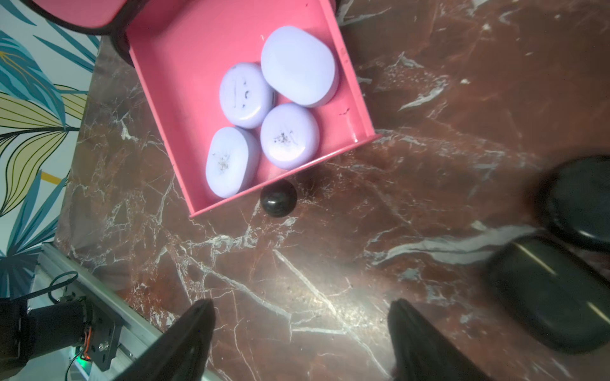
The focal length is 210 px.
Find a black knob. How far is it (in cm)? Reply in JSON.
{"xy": [278, 195], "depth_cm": 16.7}
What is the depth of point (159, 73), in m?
0.21
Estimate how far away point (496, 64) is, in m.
0.15
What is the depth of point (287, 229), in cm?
21.7
